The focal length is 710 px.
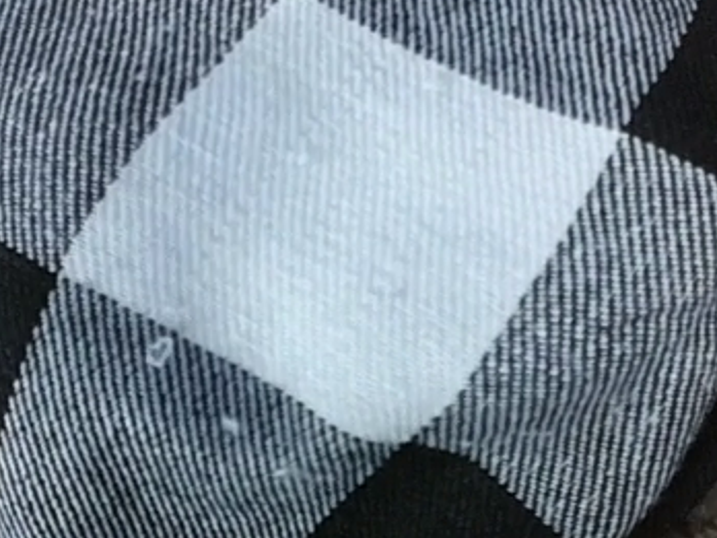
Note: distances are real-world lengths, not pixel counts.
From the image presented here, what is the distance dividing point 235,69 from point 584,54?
0.130 ft

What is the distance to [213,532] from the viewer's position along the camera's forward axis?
80 mm

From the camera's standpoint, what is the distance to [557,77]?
7.3cm

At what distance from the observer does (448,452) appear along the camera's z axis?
3.00 inches

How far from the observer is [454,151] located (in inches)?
2.96

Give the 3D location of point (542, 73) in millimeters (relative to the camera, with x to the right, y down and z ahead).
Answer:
(20, -21, 73)

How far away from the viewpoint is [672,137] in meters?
0.07

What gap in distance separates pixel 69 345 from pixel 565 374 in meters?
0.06

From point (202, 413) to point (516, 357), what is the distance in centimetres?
3.6

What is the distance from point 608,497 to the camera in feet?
0.24

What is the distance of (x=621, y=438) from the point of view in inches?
2.84

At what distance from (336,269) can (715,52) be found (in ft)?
0.16

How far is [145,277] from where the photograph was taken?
3.17 inches

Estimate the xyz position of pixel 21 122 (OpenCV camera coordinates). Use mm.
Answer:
(-43, -19, 83)

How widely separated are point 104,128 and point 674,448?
0.252 feet

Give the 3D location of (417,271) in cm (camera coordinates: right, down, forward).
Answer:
(0.6, 0.0, 7.6)

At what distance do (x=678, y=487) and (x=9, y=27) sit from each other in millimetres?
103

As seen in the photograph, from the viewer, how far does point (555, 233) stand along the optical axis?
7.2 cm
